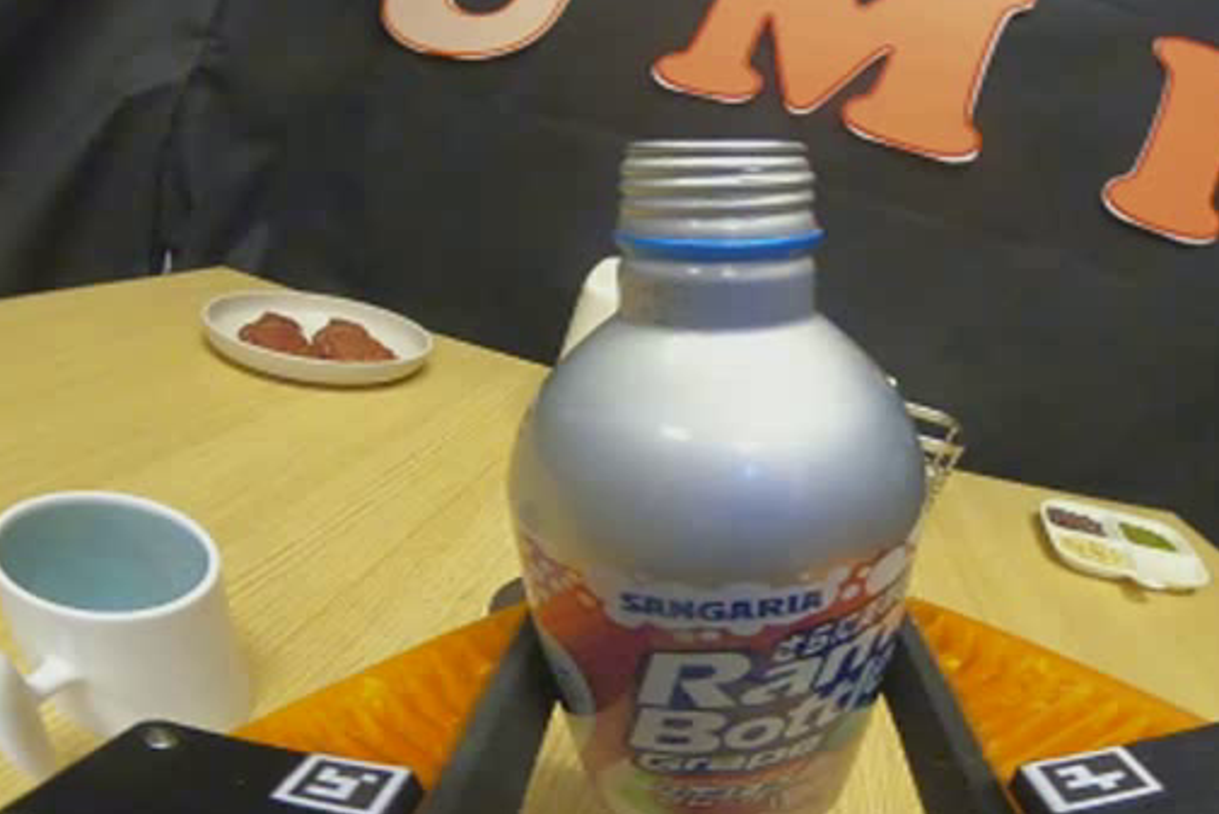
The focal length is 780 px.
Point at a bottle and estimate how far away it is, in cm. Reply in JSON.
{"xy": [722, 484], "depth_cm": 9.8}
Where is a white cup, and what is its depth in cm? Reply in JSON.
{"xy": [100, 556], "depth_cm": 20.0}
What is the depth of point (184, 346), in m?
0.595
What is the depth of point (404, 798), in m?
0.072
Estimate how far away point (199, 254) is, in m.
0.940
